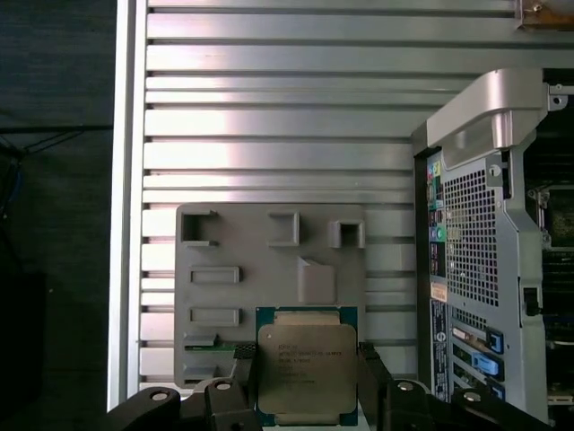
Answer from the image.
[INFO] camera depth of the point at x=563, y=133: 0.392 metres.
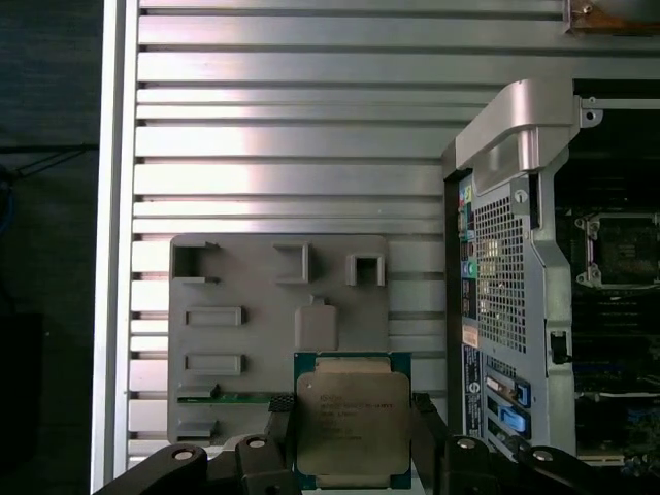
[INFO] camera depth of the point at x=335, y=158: 0.424 metres.
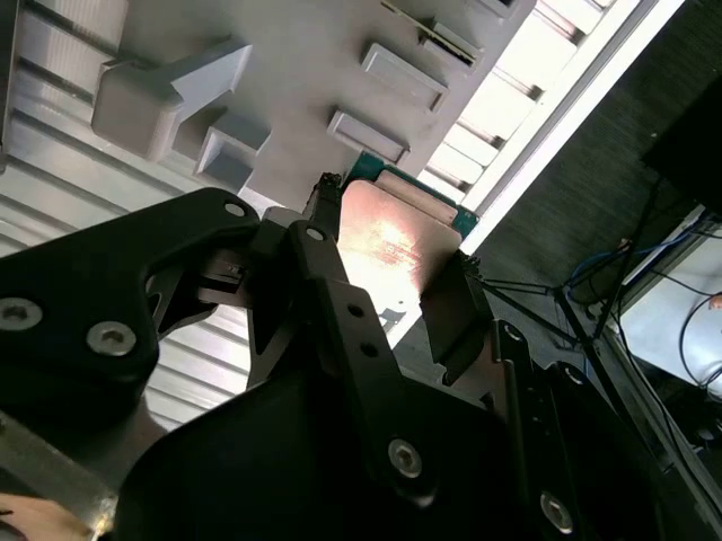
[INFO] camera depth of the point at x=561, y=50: 0.285 metres.
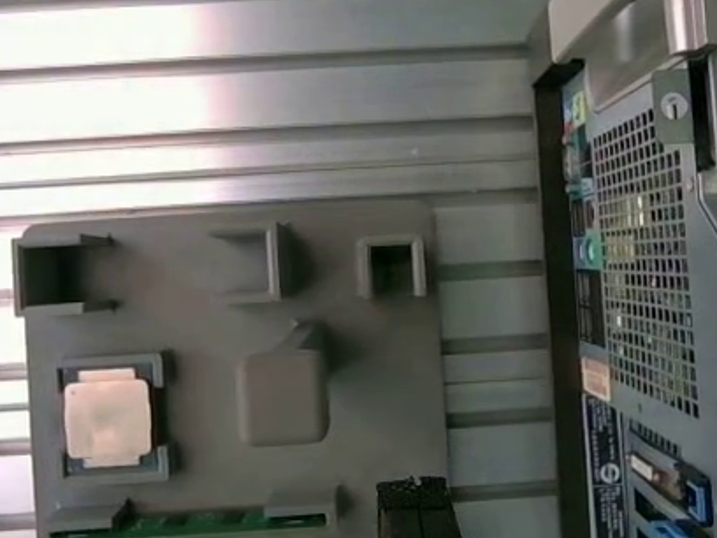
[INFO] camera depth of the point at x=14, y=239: 0.335 metres.
